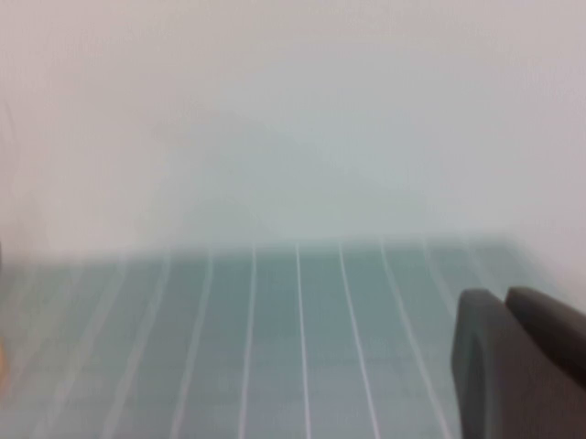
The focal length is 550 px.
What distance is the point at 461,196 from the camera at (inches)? 25.1 inches.
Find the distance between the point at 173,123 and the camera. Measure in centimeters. 58.6 centimeters.
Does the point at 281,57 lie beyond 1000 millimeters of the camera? No.
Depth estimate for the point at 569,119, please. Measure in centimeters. 58.5 centimeters.
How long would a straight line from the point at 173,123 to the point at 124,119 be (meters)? 0.051 meters.
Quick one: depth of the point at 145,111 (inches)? 22.9 inches.
